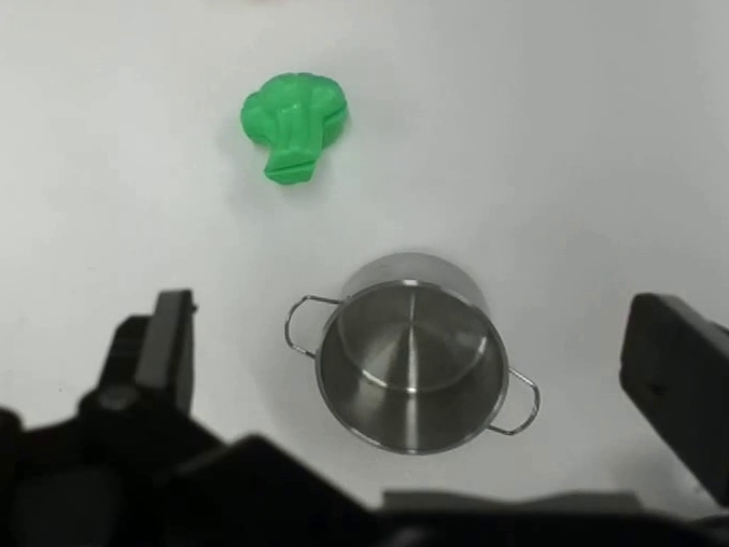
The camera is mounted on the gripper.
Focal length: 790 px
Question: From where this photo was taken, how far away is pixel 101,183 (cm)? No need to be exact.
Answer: 47 cm

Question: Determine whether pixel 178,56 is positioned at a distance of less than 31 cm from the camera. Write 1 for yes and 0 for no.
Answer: 0

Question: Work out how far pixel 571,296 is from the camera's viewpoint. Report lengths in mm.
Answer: 460 mm

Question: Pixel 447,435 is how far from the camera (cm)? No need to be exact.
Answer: 42 cm

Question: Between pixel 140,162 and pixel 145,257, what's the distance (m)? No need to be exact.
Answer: 0.06 m

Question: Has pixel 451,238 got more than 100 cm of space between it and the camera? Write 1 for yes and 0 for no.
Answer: 0

